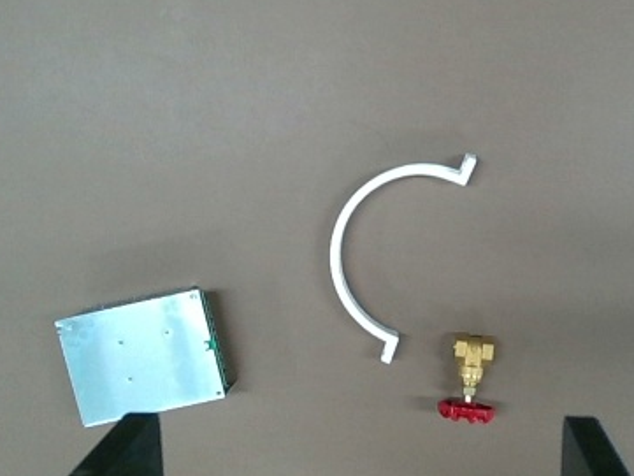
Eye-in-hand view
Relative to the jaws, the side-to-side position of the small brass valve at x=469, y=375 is sixty-seven millimetres right.
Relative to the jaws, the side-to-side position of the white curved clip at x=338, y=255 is forty-nine millimetres left.
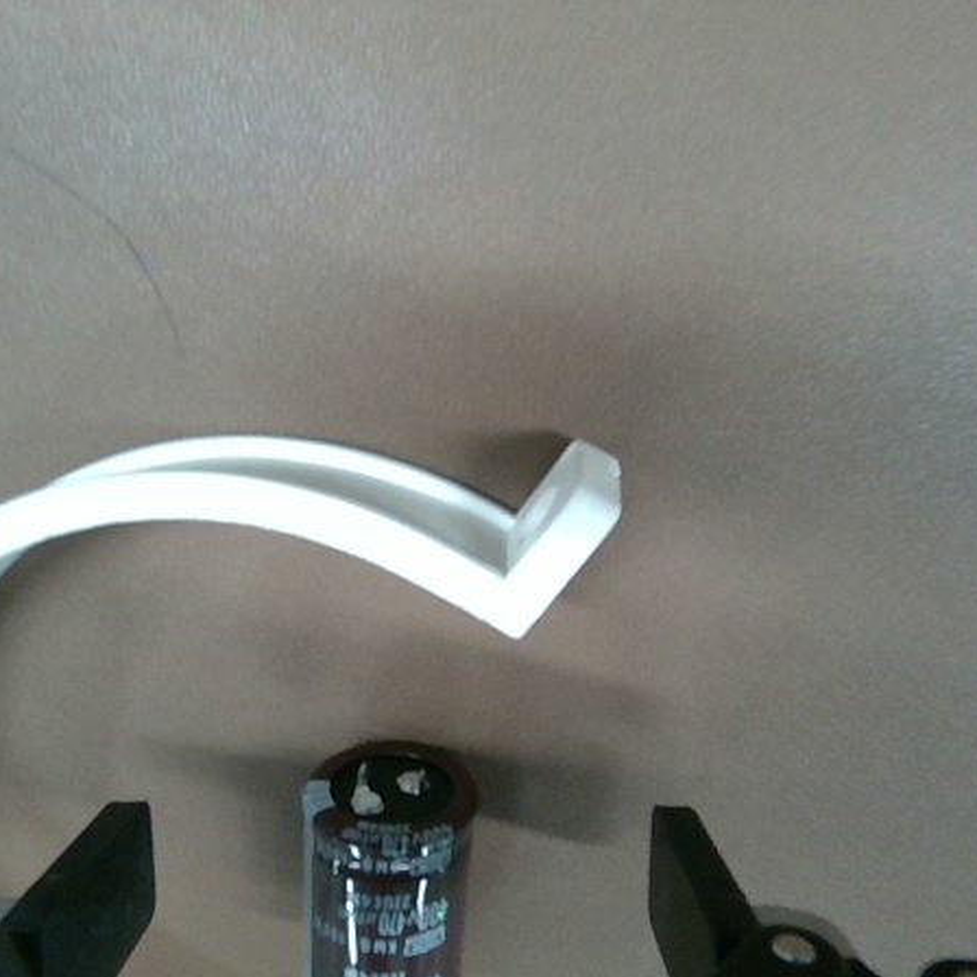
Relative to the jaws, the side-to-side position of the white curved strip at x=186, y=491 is twenty-eight millimetres left.
